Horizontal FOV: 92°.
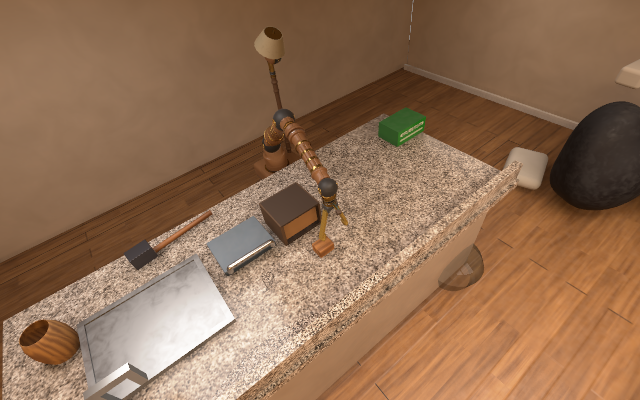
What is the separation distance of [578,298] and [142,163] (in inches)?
166.41

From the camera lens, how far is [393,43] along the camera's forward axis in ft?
15.902

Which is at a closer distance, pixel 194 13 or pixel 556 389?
pixel 556 389

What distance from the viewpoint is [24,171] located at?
2850mm

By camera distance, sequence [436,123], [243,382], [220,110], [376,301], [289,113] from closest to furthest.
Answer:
[243,382], [376,301], [289,113], [220,110], [436,123]

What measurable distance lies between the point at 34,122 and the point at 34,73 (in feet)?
1.393

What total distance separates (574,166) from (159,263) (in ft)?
10.207

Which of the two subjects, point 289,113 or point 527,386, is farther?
point 527,386

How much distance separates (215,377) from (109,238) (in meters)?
2.567

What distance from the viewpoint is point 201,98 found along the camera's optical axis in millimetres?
3482

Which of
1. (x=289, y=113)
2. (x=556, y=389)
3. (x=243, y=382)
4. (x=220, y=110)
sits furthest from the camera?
(x=220, y=110)

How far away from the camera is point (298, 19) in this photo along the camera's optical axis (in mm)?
3687

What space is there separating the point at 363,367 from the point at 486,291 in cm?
112.4

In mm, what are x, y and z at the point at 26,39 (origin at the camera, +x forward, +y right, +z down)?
(2416, -2286, -1250)

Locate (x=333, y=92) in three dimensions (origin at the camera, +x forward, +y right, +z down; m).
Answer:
(4.627, 0.201, -1.604)

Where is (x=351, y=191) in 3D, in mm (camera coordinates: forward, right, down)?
(2048, 208, -56)

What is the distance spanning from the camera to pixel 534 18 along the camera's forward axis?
3492 millimetres

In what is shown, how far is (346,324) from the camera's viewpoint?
1442mm

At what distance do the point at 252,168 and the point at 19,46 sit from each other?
219.3 cm

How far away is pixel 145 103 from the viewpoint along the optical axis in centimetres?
316.3

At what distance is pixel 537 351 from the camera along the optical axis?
208.6cm

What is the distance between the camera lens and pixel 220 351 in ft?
4.642
